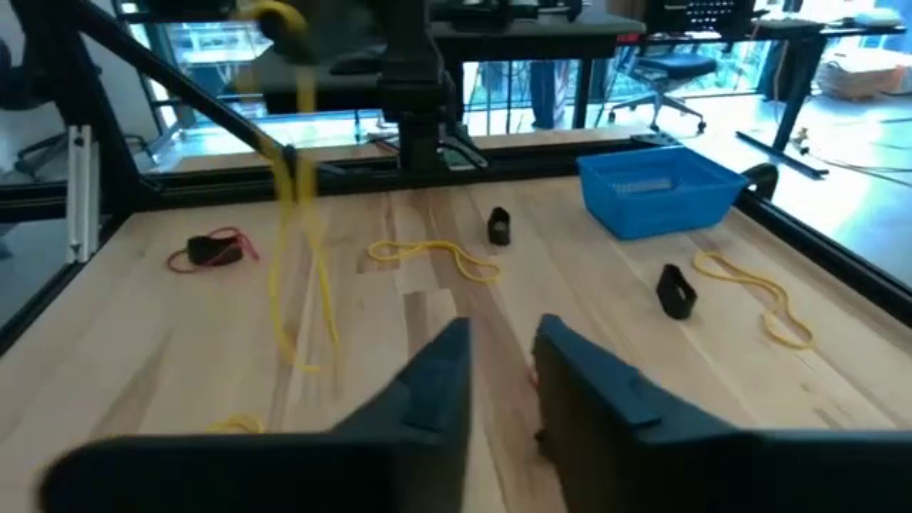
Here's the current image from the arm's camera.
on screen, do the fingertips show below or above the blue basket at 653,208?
In the photo, the fingertips are below the blue basket at 653,208.

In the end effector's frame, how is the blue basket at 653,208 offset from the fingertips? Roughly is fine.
Shift 18 cm right, 7 cm down and 36 cm forward.

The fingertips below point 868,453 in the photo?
No.

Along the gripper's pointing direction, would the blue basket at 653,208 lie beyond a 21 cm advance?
Yes.

